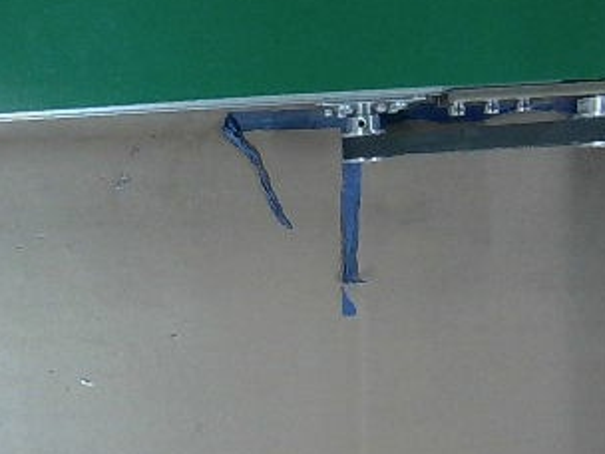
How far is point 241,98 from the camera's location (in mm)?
404

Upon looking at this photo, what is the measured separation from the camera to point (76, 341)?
0.471 m

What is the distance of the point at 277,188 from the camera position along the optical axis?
47.6 cm

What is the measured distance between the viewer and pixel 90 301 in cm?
47.1

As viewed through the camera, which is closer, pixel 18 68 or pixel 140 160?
pixel 18 68

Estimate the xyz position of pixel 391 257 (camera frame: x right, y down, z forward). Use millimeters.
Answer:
(45, 16, 481)

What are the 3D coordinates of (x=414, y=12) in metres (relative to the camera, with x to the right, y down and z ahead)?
(0.047, -0.090, 0.410)

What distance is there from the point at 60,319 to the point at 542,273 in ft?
0.817

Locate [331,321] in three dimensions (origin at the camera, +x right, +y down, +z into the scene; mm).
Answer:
(15, 49, 480)

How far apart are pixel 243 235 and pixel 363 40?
0.121 meters

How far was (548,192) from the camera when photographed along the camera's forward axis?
486 mm

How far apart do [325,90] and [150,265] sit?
0.135m

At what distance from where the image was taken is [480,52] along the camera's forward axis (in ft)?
1.346

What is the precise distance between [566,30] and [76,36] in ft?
0.684

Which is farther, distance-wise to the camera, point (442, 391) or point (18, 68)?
point (442, 391)

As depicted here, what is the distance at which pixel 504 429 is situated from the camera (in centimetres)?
48.9

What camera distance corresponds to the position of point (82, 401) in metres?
0.472

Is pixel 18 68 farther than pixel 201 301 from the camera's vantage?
No

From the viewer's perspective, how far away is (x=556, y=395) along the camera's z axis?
490 mm

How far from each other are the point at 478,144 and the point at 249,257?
128 millimetres

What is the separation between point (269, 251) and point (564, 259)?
15.0 cm
